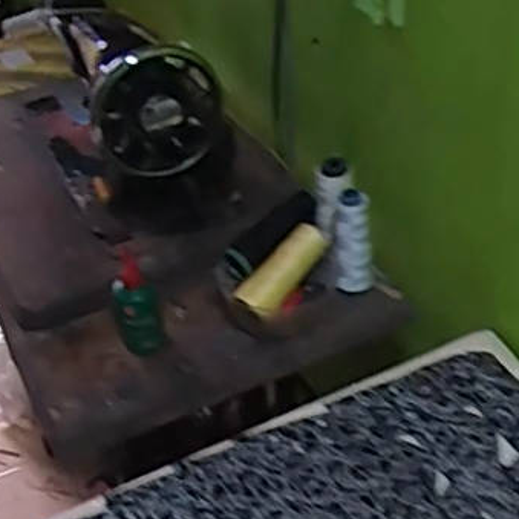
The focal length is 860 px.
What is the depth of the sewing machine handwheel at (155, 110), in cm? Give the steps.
Edge pixels: (88, 107), (222, 107)
Physical size ≈ 13.9 cm
Size in pixels = 222 - 88 = 134 px
Depth = focal length * physical size / size in pixels = 860 * 13.9 / 134 = 89.2 cm
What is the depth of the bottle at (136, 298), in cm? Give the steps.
Edge pixels: (122, 255), (152, 355)
Physical size ≈ 10.1 cm
Size in pixels = sqrt((152 - 122)^2 + (355 - 255)^2) = 104 px
Depth = focal length * physical size / size in pixels = 860 * 10.1 / 104 = 83.5 cm
